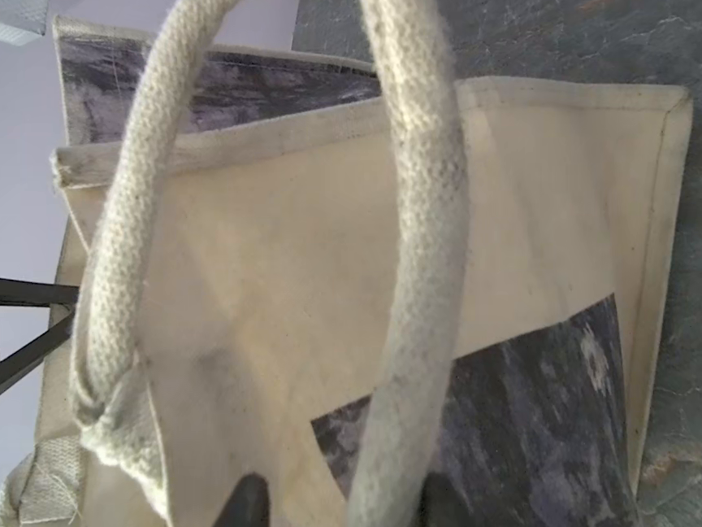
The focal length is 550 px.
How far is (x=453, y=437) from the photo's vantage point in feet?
0.608

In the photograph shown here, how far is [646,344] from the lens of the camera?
0.302 metres

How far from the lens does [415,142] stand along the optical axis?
0.083m

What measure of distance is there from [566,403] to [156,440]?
15.7cm

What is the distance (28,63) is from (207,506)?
0.587 meters

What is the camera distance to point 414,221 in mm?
85

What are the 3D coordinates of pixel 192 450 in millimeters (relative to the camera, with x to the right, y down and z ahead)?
(-36, 39, 129)

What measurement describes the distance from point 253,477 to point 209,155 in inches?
2.97

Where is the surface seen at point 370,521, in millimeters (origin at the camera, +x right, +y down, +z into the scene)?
(3, 35, 85)

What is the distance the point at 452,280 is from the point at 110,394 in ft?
0.244

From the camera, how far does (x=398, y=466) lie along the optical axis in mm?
85

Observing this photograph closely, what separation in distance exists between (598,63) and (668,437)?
20.6 cm

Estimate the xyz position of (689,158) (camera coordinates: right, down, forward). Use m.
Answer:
(0.183, -0.054, 0.295)

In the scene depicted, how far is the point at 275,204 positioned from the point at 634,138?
20.8 centimetres

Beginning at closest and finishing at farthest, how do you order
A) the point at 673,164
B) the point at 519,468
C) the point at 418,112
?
the point at 418,112, the point at 519,468, the point at 673,164

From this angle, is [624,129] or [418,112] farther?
[624,129]

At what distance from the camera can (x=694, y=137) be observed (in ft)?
0.963

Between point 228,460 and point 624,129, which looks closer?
point 228,460

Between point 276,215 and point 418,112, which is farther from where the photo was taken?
point 276,215

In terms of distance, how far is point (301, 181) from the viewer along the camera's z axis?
0.503 feet

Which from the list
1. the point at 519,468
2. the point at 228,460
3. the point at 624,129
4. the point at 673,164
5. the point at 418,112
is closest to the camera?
the point at 418,112

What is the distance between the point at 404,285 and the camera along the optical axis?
86 mm

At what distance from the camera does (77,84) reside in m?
0.213
